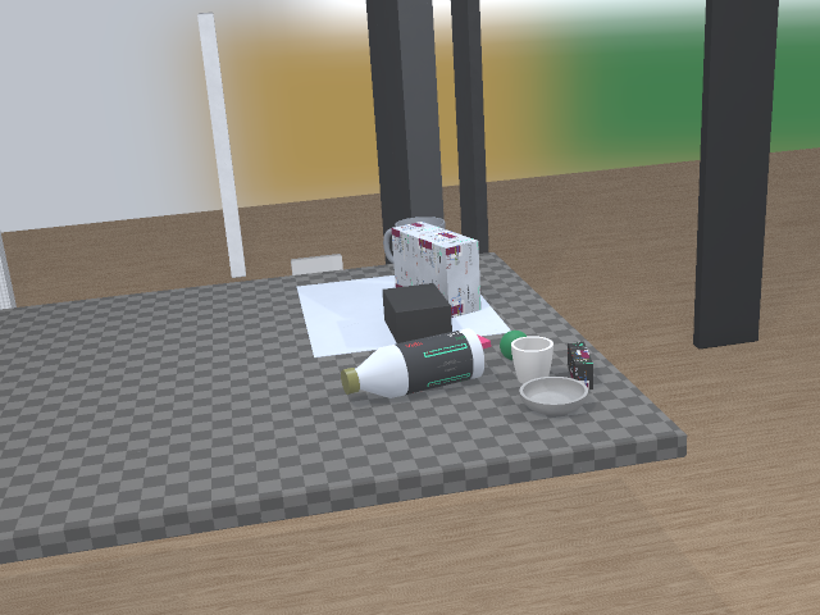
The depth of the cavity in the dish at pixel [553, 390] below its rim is 0.6 inches.
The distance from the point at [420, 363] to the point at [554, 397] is 6.3 inches.
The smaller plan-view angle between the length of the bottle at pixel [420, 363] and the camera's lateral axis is 24°.
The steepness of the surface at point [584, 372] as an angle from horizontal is 90°.
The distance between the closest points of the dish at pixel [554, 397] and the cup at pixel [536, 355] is 0.7 inches.
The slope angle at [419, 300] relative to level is 0°.
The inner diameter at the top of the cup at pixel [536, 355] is 1.7 inches.
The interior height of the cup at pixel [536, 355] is 1.7 inches.
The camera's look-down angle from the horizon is 19°.
